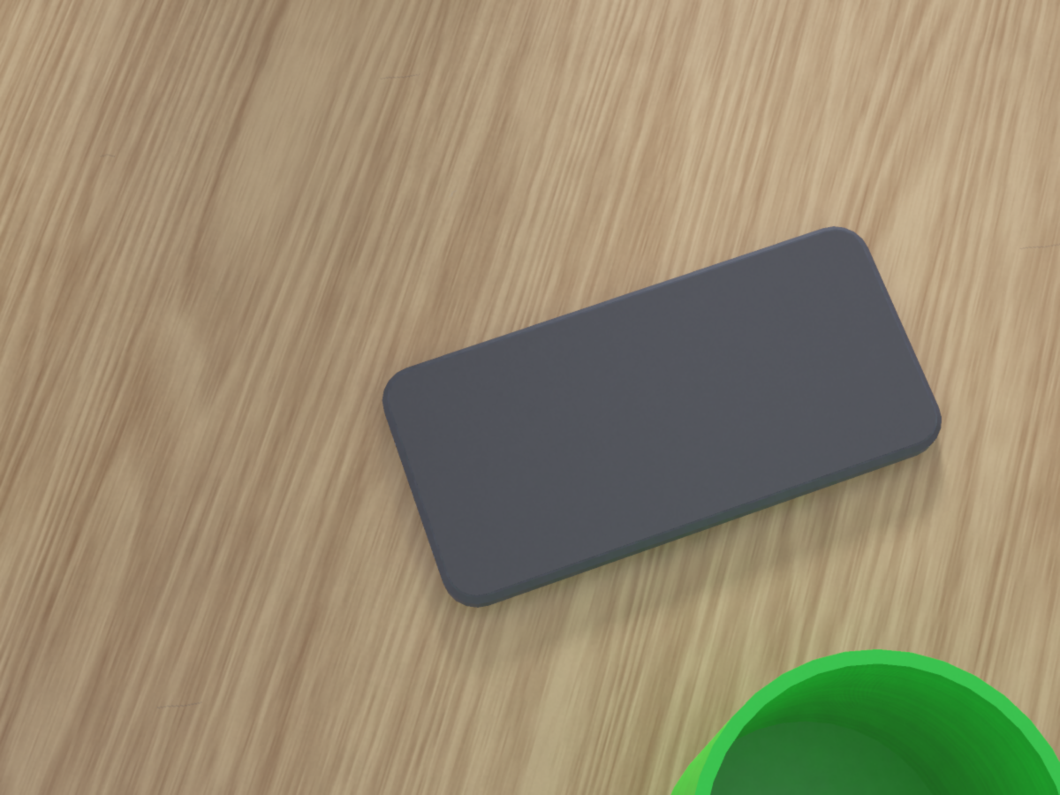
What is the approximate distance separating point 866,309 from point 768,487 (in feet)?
0.19

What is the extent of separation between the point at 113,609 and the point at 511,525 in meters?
0.11

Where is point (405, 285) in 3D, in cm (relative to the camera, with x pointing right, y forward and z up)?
(-3.5, 49.4, 3.2)

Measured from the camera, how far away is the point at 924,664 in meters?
0.36

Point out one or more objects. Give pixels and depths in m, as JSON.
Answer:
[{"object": "phone", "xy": [658, 415], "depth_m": 0.474}]

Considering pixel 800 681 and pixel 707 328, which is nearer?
pixel 800 681

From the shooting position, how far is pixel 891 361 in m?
0.48

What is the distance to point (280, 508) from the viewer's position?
1.559 feet

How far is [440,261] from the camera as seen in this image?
1.629ft

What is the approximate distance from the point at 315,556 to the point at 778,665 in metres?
0.13

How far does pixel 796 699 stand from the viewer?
1.310 feet

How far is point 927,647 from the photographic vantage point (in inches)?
18.25

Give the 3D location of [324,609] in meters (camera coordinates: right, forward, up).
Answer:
(-0.055, 0.467, -0.057)

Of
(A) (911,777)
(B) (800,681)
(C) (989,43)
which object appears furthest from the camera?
(C) (989,43)

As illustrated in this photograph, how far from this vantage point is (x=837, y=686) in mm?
390

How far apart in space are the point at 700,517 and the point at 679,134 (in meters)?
0.12

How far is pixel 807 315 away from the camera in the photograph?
1.583 ft
